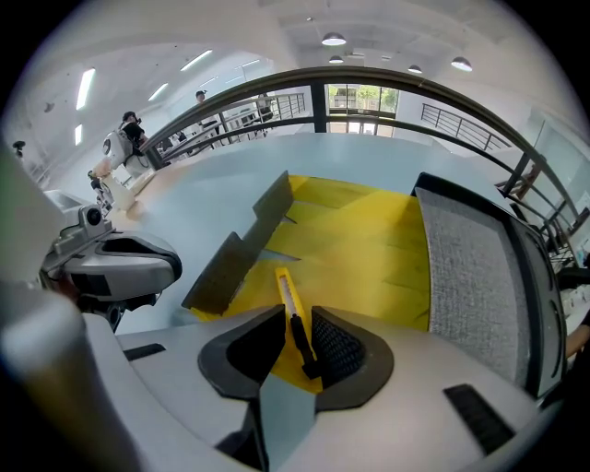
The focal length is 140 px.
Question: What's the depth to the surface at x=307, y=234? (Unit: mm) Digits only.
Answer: 166

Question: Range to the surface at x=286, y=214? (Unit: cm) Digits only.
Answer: 18.9

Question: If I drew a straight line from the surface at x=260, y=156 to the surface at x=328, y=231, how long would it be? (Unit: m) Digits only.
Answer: 0.354

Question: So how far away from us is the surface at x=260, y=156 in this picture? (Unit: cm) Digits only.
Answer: 37.9

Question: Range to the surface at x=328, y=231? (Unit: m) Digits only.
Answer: 0.164

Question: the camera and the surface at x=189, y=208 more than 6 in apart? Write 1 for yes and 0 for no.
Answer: 1

